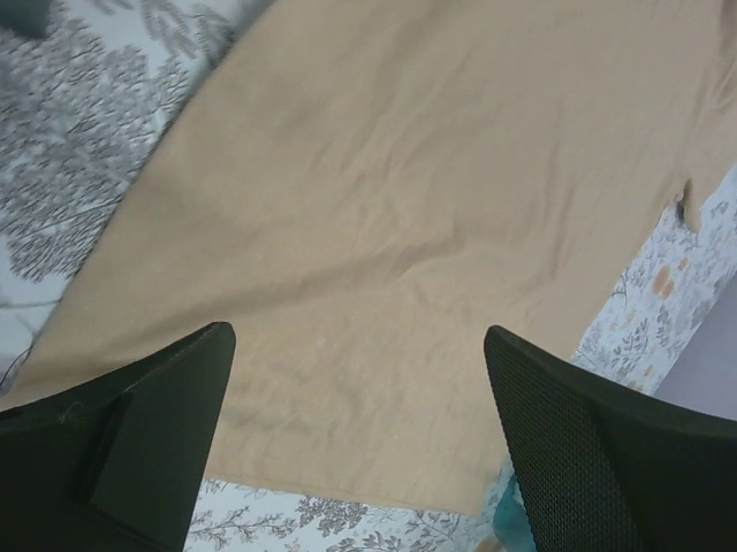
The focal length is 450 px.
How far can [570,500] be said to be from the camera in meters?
0.088

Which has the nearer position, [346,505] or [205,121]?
[205,121]

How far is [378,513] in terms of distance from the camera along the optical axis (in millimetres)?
391

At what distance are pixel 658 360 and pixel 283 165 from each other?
682 millimetres

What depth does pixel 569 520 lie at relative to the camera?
89 mm

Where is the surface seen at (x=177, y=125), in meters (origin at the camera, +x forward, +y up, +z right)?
(0.194, 0.067, -0.078)

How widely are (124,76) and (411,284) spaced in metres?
0.204

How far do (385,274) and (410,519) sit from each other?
268mm

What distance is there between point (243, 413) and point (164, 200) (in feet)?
0.444

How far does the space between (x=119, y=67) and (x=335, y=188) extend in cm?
11.5

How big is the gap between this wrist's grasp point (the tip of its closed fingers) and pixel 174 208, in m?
0.112

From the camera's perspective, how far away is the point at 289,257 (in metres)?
0.249

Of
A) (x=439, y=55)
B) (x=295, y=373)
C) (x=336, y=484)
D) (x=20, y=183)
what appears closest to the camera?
(x=20, y=183)

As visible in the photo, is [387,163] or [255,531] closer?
[387,163]

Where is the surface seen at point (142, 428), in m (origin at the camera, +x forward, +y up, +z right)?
(0.090, -0.030, -0.043)

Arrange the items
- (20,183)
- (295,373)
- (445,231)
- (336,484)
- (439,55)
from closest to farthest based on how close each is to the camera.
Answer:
1. (20,183)
2. (439,55)
3. (295,373)
4. (445,231)
5. (336,484)

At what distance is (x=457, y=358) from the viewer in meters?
0.374

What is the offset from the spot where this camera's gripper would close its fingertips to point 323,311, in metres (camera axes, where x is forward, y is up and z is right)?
(0.126, -0.001, -0.021)

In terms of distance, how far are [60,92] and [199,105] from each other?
52mm

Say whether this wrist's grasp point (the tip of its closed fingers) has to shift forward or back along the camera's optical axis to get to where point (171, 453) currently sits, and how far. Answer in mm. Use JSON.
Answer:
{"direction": "back", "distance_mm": 47}

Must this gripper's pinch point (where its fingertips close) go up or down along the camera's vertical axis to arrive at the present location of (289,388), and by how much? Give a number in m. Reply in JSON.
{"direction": "down", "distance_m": 0.050}

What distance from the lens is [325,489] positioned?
33.8 centimetres

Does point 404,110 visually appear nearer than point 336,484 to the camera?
Yes

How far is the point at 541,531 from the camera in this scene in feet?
0.335

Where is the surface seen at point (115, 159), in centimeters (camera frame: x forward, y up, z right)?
(18.5, 5.0, -10.1)

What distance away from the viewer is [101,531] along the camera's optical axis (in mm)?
78

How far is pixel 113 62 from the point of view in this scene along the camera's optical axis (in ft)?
0.568
